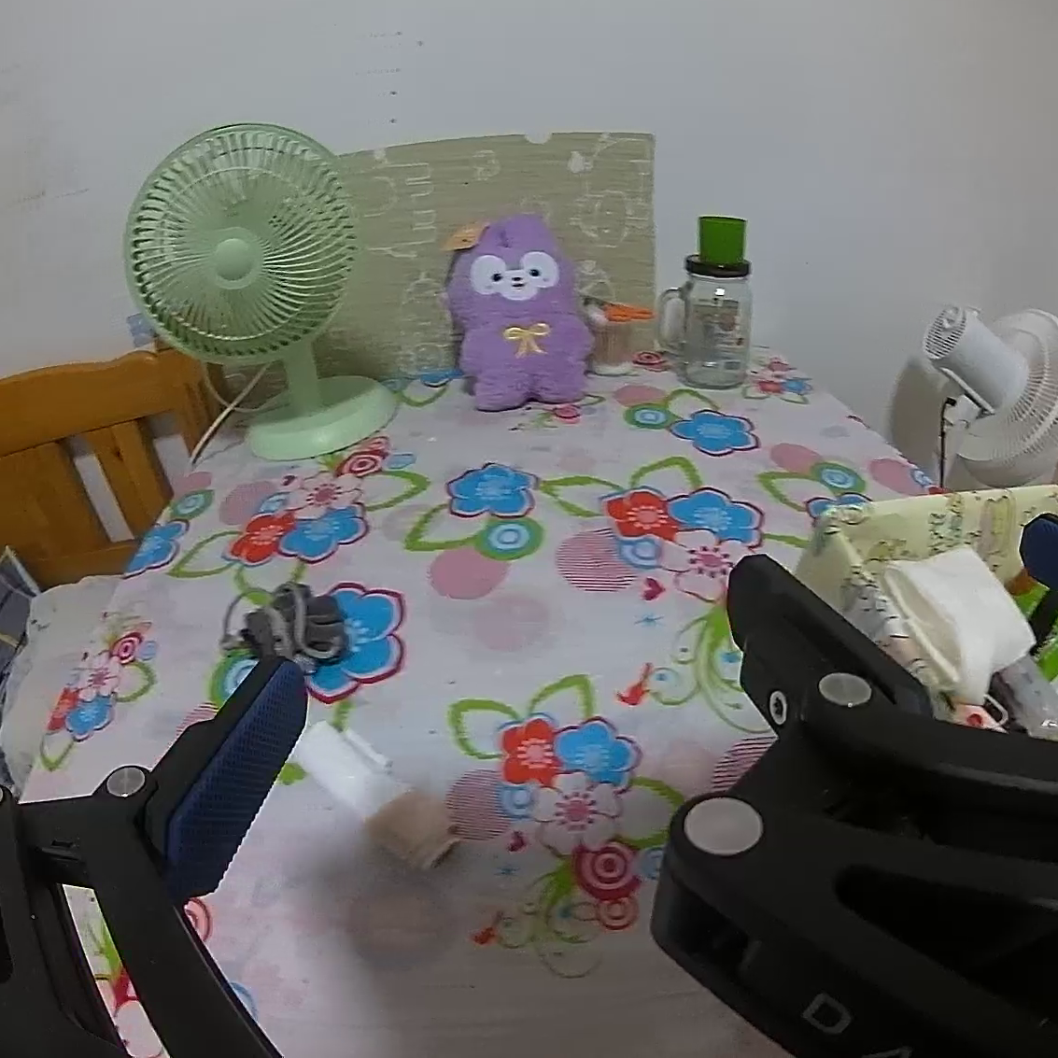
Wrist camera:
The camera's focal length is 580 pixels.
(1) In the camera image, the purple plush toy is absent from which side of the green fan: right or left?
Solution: left
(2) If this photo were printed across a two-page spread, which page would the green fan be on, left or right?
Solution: left
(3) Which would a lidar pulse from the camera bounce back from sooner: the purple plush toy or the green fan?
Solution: the green fan
